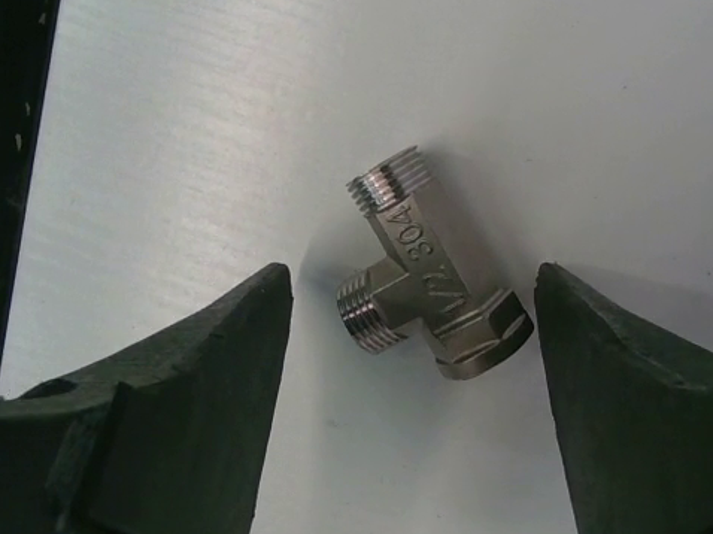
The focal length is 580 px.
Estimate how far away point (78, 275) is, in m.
0.17
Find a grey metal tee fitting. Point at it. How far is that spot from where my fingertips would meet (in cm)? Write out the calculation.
Where the fingertips would meet: pixel (412, 276), depth ~ 14.9 cm
Grey metal tee fitting: pixel (430, 285), depth ~ 13.7 cm
Ahead = object depth - fingertip depth = 13.7 - 14.9 = -1.2 cm
Right of the fingertips ~ 0.4 cm
Down from the fingertips ~ 0.1 cm
Straight-line distance = sqrt(ahead**2 + right**2 + down**2) = sqrt((-1.2)**2 + 0.4**2 + 0.1**2) = 1.3 cm
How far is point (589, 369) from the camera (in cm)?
10.4
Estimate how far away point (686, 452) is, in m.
0.07
